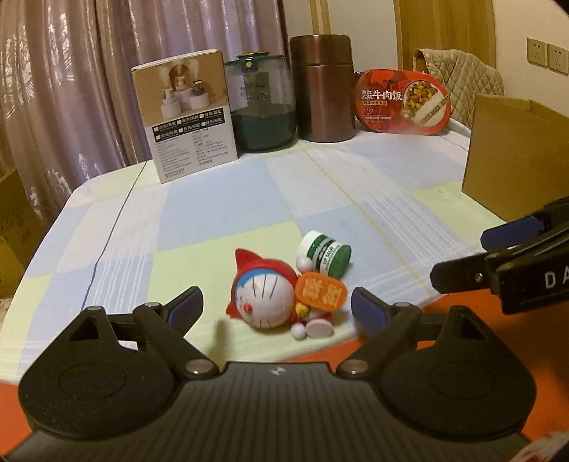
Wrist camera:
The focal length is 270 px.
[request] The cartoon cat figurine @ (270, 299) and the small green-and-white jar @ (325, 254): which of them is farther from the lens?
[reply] small green-and-white jar
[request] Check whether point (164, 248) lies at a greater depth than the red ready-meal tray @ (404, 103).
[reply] no
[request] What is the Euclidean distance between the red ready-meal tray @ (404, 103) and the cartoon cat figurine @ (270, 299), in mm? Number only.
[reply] 471
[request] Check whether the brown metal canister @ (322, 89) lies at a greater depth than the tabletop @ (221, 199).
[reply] yes
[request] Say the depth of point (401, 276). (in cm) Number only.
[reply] 19.3
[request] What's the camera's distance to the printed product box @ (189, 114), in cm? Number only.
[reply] 34.4
